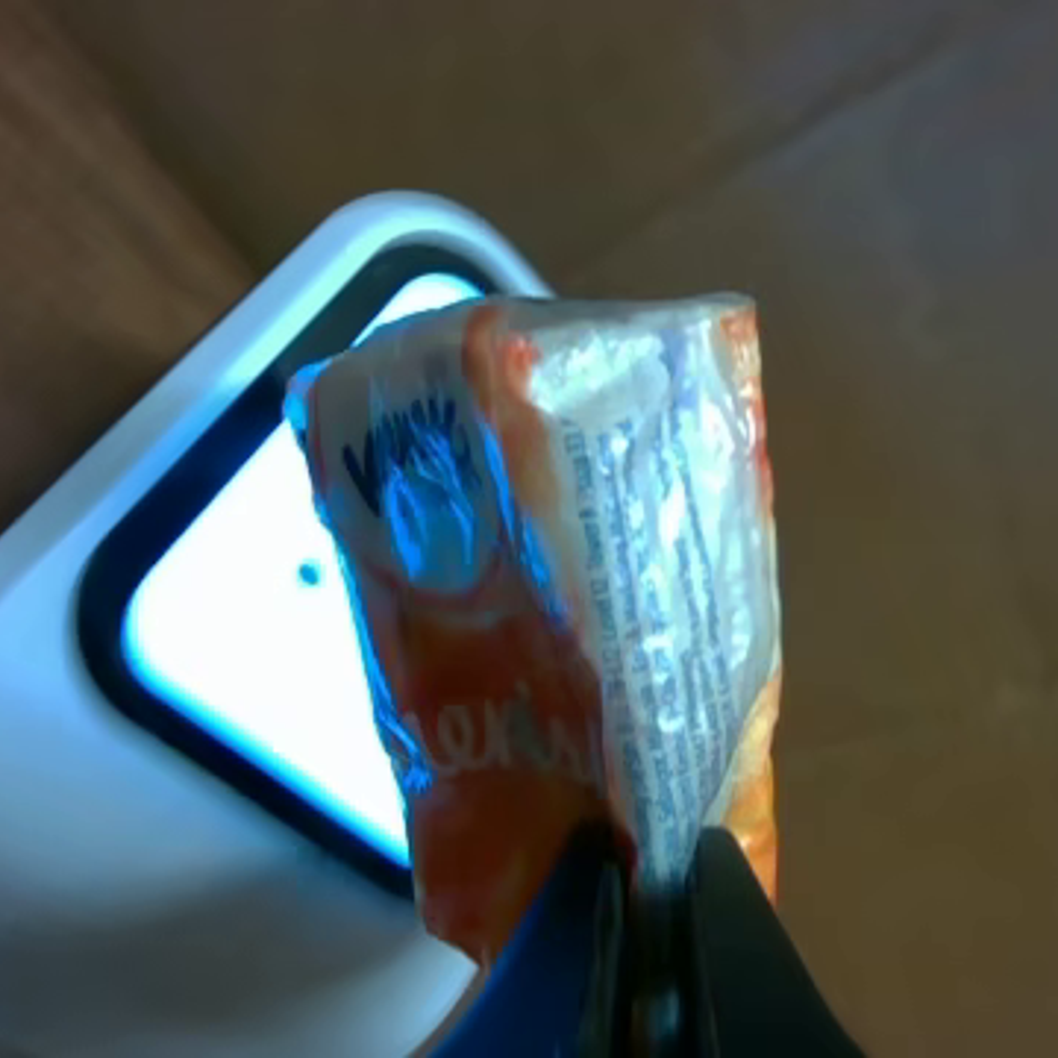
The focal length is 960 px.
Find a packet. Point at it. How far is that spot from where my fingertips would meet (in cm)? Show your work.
Where the fingertips would meet: at (662, 875), depth ≈ 9.5 cm
Packet: at (533, 430), depth ≈ 7.7 cm
Forward = object depth − fingertip depth = 7.7 − 9.5 = -1.8 cm
Right of the fingertips ≈ -1.0 cm
Down from the fingertips ≈ -4.3 cm
Total distance = √(forward² + right² + down²) = √((-1.8)² + (-1.0)² + (-4.3)²) = 4.8 cm
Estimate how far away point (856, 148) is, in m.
0.179
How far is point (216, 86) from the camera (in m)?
0.213
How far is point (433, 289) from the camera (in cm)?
14.2
